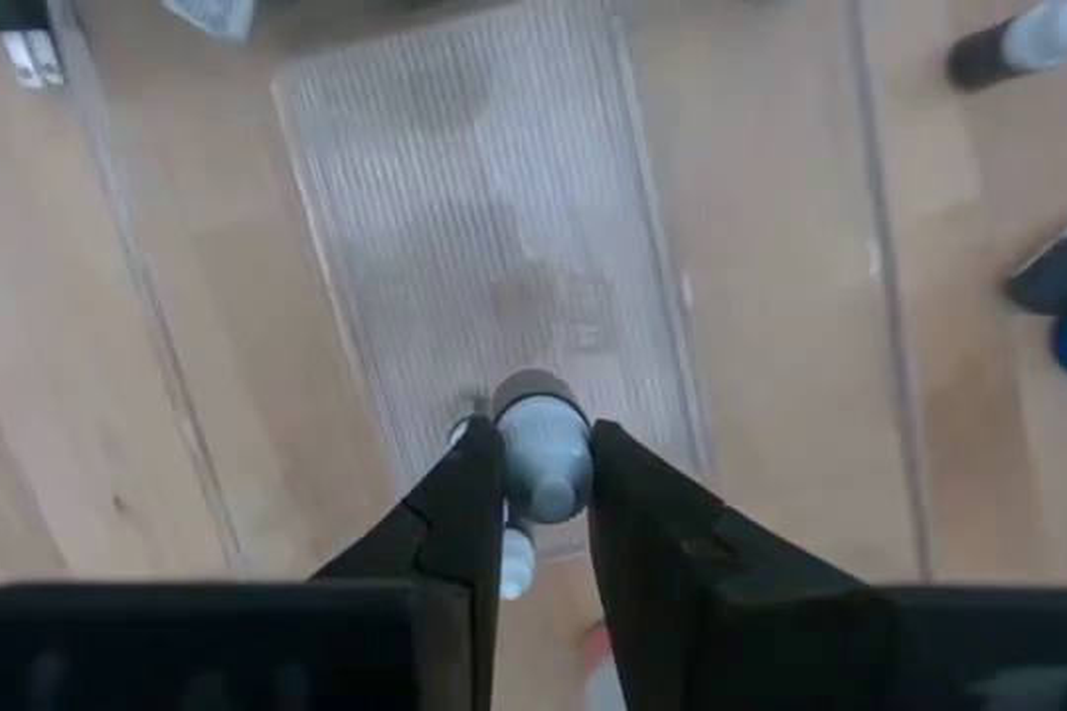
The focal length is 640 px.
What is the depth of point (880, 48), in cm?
22.0
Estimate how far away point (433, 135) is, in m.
0.226
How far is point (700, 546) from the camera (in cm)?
6.5
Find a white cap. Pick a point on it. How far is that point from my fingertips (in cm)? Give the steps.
Where the fingertips would meet: pixel (550, 464), depth ≈ 10.9 cm
White cap: pixel (518, 546), depth ≈ 21.7 cm
Ahead = object depth - fingertip depth = 21.7 - 10.9 = 10.8 cm
Right of the fingertips ≈ 0.0 cm
Down from the fingertips ≈ 4.6 cm
Straight-line distance = sqrt(ahead^2 + right^2 + down^2) = sqrt(10.8^2 + 0.0^2 + 4.6^2) = 11.7 cm
